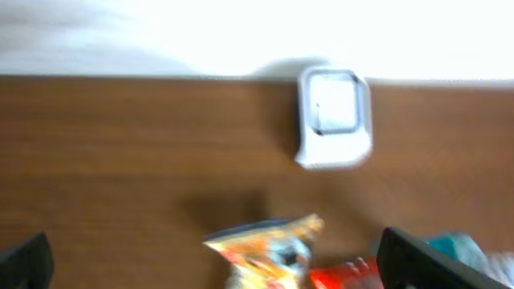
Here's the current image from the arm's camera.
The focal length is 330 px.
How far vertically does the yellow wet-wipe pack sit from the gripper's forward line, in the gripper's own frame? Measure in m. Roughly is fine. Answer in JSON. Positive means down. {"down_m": 0.21}
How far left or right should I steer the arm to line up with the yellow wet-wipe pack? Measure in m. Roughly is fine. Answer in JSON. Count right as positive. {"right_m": 0.05}
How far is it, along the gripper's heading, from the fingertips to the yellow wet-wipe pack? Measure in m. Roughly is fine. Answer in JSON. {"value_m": 0.20}
